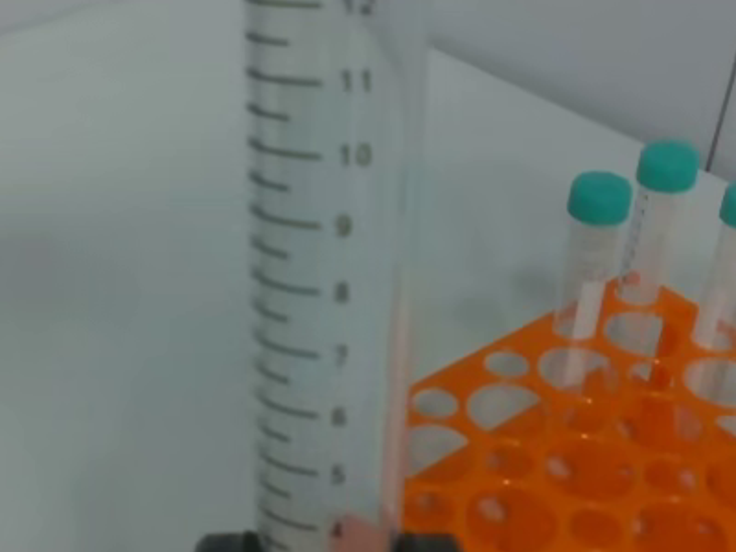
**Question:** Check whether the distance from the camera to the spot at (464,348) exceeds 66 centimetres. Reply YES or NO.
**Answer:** NO.

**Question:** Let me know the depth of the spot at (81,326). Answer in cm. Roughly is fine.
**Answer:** 51 centimetres.

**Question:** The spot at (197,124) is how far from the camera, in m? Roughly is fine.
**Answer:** 0.68 metres.

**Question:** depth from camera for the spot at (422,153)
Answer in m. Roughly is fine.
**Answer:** 0.60 metres.

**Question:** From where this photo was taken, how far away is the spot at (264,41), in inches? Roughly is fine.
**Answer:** 4 inches.

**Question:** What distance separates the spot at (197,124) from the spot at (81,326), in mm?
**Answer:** 207 millimetres.

